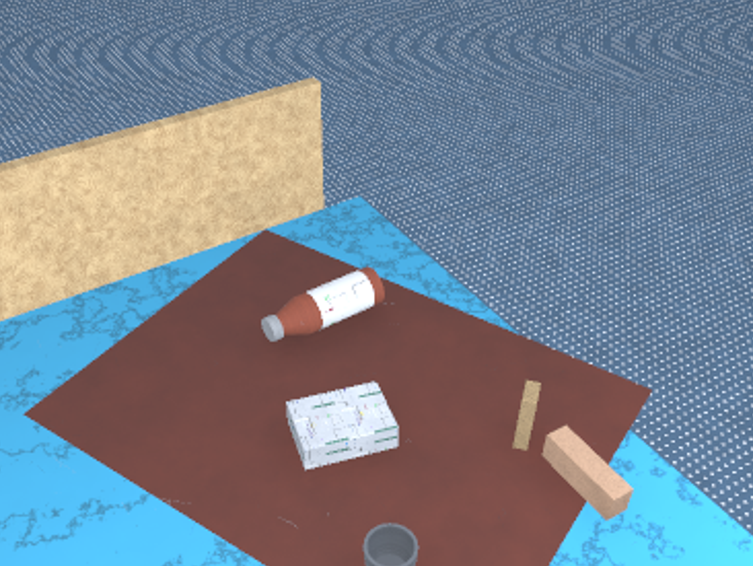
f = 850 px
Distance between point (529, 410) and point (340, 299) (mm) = 277
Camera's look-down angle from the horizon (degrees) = 38
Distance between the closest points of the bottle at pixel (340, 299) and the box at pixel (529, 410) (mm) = 240
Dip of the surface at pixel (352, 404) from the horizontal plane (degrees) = 0
